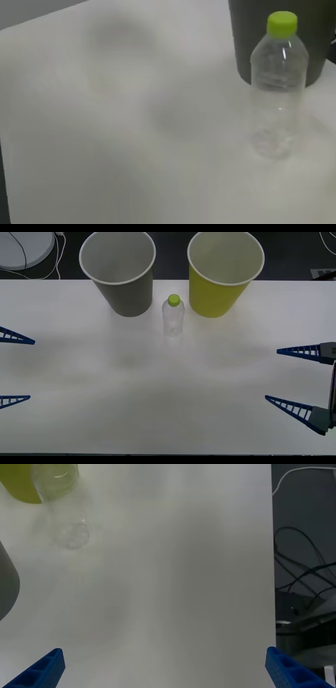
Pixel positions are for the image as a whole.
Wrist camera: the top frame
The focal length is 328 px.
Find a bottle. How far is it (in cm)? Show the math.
Pixel: (280, 98)
Opposite edges: (251, 84), (304, 84)
Span in the image = 304 - 251 = 53 px
True span ~ 6.3 cm
Distance from the camera = focal length * true span / span in the image = 328 * 6.3 / 53 = 39.0 cm
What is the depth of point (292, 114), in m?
0.415
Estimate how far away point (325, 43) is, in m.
0.508
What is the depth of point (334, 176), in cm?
44.3
